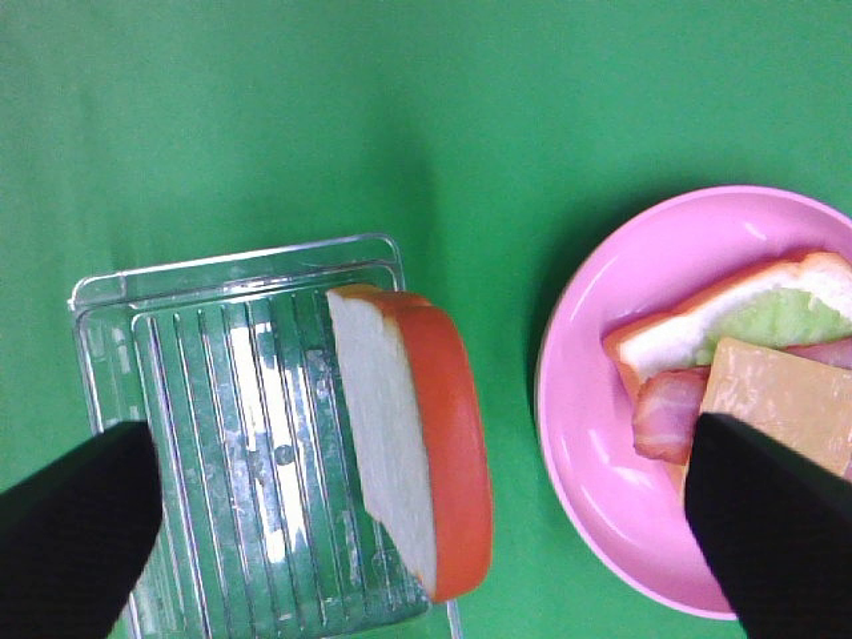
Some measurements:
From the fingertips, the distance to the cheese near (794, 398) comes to 26 cm.
